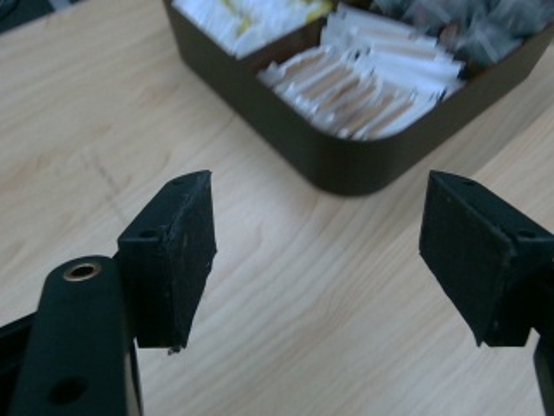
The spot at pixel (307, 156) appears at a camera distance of 9.8 inches.
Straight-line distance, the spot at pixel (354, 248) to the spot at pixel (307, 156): 2.7 inches.
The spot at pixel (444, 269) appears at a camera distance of 3.8 inches.
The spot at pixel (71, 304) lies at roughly 2.6 inches from the camera.
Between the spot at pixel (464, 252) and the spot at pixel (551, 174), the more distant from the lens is the spot at pixel (551, 174).
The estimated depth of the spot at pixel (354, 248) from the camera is 9.6 inches.
